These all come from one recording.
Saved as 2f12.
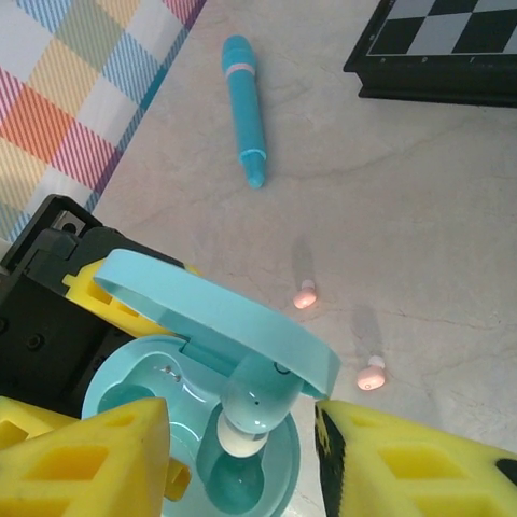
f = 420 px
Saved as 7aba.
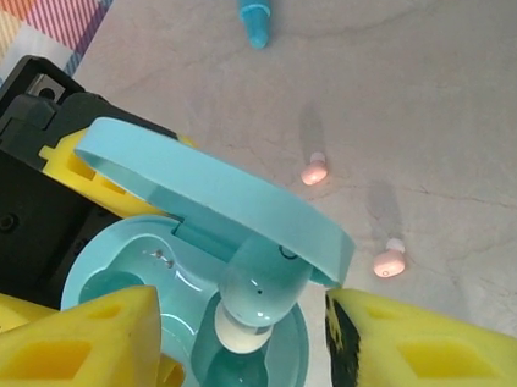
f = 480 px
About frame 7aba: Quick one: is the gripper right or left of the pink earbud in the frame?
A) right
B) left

B) left

